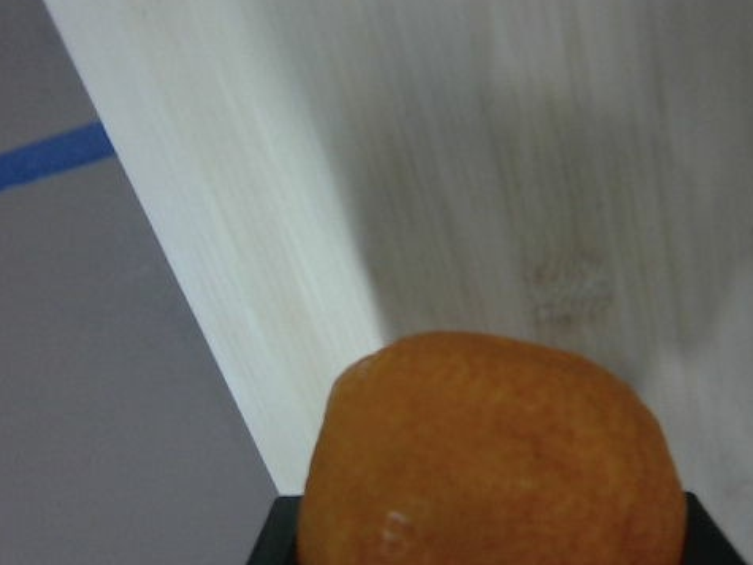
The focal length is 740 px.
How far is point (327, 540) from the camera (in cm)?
12.4
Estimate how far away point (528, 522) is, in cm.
11.8
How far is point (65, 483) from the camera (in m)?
0.272
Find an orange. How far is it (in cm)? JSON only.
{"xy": [493, 497], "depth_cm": 11.9}
